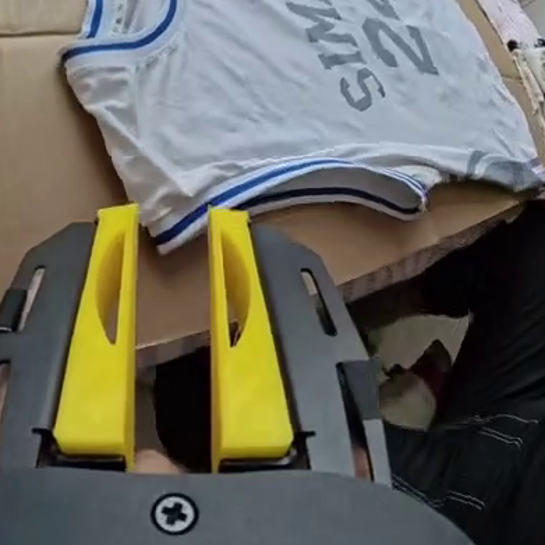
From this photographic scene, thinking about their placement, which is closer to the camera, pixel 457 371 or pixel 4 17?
pixel 4 17

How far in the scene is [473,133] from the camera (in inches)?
34.19

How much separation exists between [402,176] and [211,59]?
1.132ft

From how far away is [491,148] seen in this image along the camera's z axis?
0.905 metres

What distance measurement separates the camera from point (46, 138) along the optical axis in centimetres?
34.1

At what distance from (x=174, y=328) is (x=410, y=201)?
42.3cm

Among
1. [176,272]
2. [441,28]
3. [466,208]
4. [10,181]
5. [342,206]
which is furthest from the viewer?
[441,28]

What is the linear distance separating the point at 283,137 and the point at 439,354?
99.0 centimetres

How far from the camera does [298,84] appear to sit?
559 mm

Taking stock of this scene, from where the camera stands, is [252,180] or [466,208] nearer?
[252,180]

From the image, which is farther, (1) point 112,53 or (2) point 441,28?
(2) point 441,28

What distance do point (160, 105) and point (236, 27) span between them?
0.216 metres

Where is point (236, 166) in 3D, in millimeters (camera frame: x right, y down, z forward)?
(-40, -124, 450)

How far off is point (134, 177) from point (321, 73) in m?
0.398

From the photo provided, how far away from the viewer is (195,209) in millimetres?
386

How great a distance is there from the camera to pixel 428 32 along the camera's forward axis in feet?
2.907

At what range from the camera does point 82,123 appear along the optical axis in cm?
36.6

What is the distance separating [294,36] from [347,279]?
400mm

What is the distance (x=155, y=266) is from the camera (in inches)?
15.32

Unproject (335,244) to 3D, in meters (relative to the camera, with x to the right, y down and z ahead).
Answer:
(0.087, -0.037, 0.544)

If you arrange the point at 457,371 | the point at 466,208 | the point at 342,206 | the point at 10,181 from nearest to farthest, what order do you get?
the point at 10,181 → the point at 342,206 → the point at 466,208 → the point at 457,371

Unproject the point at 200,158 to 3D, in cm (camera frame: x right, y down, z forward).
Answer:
(-7.9, -12.9, 42.6)

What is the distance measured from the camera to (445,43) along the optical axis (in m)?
0.922
